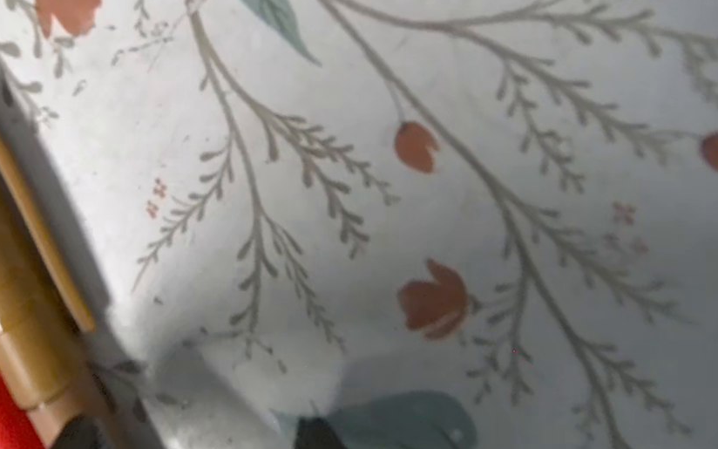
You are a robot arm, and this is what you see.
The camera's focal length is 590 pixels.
From where the picture was taken, the point at x=310, y=419 is about 10.8 cm away.
A straight line from the point at x=310, y=419 to the point at x=569, y=356 would be 4.3 cm long.
As far as I can tell, the point at x=541, y=27 is 9.6 cm from the camera.
As far as I can tell, the point at x=245, y=234 is 10.0 cm from the camera.
The straight-line distance between the point at x=541, y=27 and the point at x=246, y=431 is 8.0 cm.
